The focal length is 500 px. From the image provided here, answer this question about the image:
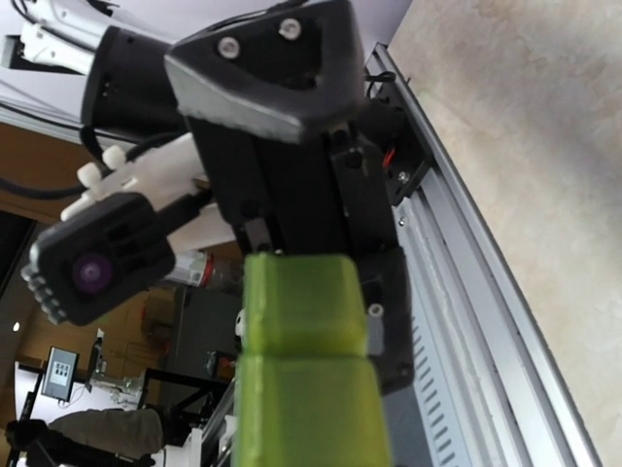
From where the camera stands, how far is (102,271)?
175mm

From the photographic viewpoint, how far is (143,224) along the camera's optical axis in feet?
0.59

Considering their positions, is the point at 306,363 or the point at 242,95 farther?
the point at 242,95

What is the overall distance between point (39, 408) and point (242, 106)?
3.76 meters

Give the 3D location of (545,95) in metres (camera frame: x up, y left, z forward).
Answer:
(0.104, -0.180, 0.343)

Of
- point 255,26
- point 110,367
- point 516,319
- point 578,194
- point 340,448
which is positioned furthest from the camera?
point 110,367

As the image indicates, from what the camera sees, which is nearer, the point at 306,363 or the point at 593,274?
the point at 306,363

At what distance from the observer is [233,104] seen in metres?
0.13

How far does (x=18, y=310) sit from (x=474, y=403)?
15.258 feet

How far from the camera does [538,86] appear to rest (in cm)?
35.3

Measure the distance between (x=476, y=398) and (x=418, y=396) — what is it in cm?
7.3

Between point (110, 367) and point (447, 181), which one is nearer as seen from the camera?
point (447, 181)

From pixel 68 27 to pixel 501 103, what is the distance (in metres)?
0.36

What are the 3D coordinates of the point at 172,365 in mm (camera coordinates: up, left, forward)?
(-1436, 1465, 5233)

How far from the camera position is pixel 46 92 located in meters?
0.70

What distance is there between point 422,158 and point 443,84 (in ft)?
0.29

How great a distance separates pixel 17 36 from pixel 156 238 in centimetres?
32.2

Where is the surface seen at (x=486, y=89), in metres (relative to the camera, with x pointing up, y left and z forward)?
(0.130, -0.162, 0.422)

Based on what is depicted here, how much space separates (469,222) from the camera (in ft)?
1.30

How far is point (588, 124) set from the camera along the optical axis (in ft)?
0.98

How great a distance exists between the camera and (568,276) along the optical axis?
0.940ft

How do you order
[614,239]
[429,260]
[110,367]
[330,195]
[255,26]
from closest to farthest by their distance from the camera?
1. [255,26]
2. [330,195]
3. [614,239]
4. [429,260]
5. [110,367]

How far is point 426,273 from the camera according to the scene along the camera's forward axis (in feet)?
1.42
